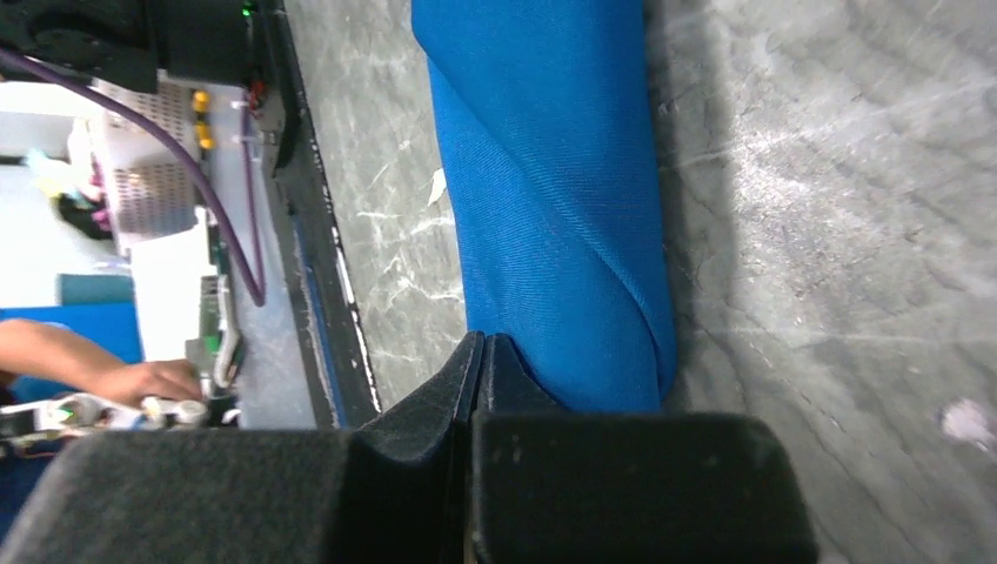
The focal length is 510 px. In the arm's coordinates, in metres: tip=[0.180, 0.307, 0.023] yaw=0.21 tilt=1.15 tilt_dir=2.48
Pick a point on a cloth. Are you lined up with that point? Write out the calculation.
Cloth: at (537, 81)
Where the gripper would land if it went straight down: (523, 338)
Error right in the image ≈ 0.037 m
Error up in the image ≈ 0.064 m
Image right, in the arm's axes = (cos(yaw), sin(yaw)) = (cos(0.21), sin(0.21)) = (0.978, 0.208)
Image up, in the arm's axes = (-sin(yaw), cos(yaw)) = (-0.208, 0.978)
Move = error right * image right + error up * image up = 0.037 * (0.978, 0.208) + 0.064 * (-0.208, 0.978) = (0.023, 0.070) m
Target = tip + move = (0.180, 0.307) + (0.023, 0.070) = (0.203, 0.377) m
Distance to move = sqrt(0.023^2 + 0.070^2) = 0.074 m
Lined up (within 0.02 m)? 0.074 >= 0.02, so no
